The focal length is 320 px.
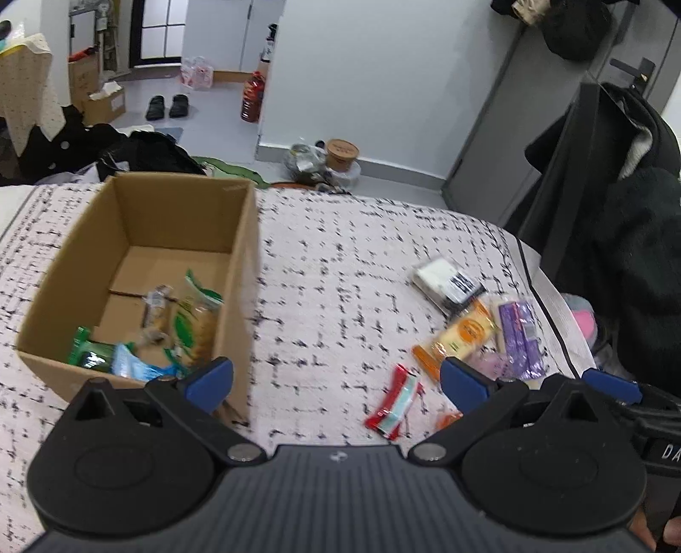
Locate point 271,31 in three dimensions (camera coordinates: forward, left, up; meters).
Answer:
(1.088, 0.304, 1.162)

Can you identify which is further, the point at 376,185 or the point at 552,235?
the point at 376,185

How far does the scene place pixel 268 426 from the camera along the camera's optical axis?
234 mm

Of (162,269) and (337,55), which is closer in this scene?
(162,269)

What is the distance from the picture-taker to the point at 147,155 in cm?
84.3

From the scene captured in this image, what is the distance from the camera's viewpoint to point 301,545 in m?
0.04

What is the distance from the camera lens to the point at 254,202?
275 mm

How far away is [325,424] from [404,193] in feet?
4.33

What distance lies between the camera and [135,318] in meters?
0.26

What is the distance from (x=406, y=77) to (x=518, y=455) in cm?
135.9

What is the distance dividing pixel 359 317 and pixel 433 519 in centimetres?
27.8

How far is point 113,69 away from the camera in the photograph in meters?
1.78

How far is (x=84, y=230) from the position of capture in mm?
209

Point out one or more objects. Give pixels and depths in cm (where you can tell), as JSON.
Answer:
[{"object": "green-and-yellow bag", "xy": [197, 326], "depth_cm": 20.3}, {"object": "barcode", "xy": [447, 283], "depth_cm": 32.9}, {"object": "cardboard box", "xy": [245, 272]}, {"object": "bed", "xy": [341, 272], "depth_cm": 35.1}, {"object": "light blue packet", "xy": [132, 366], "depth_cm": 19.6}, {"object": "purple pack", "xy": [519, 336], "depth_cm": 31.2}]

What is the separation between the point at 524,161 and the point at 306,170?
82.6 centimetres

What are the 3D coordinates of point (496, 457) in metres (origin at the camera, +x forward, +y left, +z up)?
(0.053, -0.033, -0.036)

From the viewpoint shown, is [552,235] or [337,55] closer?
[552,235]

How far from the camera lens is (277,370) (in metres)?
0.27
